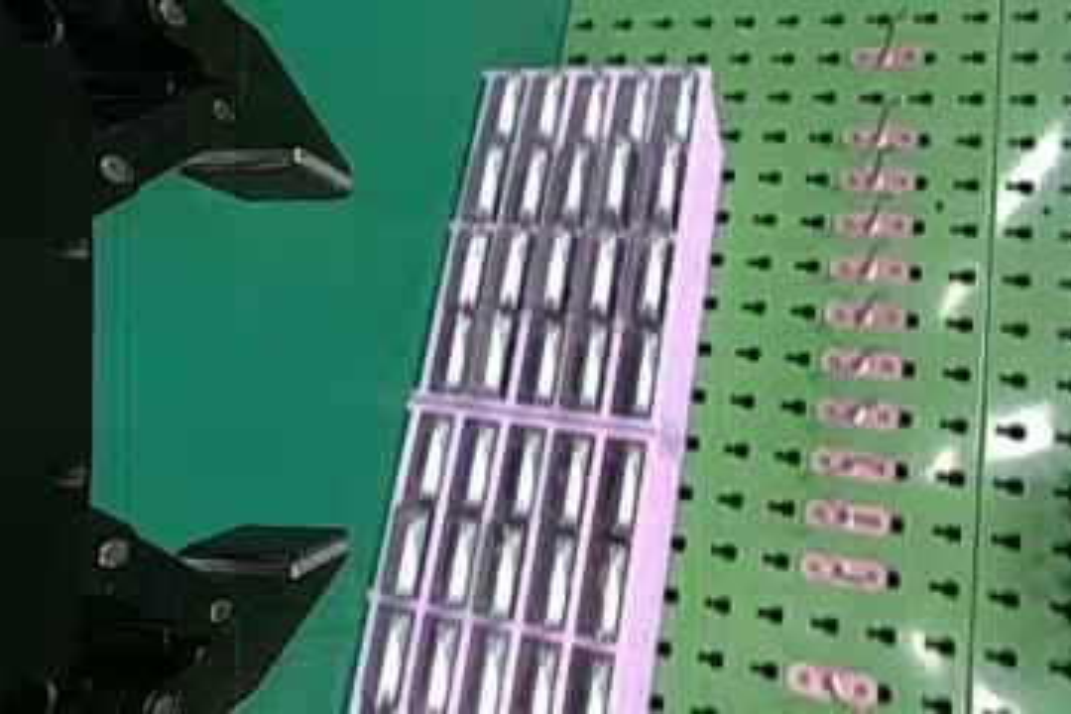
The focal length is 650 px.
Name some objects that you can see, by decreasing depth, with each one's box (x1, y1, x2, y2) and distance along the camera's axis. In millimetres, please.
shiny metal piece: [815, 399, 904, 431]; 632 mm
shiny metal piece: [809, 446, 898, 482]; 615 mm
shiny metal piece: [806, 500, 898, 536]; 605 mm
shiny metal piece: [800, 553, 892, 592]; 594 mm
shiny metal piece: [458, 232, 491, 309]; 579 mm
shiny metal piece: [446, 312, 473, 390]; 561 mm
shiny metal piece: [482, 312, 515, 393]; 550 mm
shiny metal piece: [419, 419, 452, 500]; 538 mm
shiny metal piece: [577, 324, 610, 411]; 530 mm
shiny metal piece: [467, 425, 497, 506]; 530 mm
shiny metal piece: [512, 431, 544, 518]; 527 mm
shiny metal piece: [634, 333, 660, 416]; 522 mm
shiny metal piece: [446, 518, 479, 607]; 514 mm
shiny metal piece: [422, 622, 461, 714]; 506 mm
shiny metal piece: [491, 527, 524, 619]; 505 mm
shiny metal piece: [544, 536, 577, 631]; 496 mm
shiny metal piece: [595, 544, 628, 640]; 492 mm

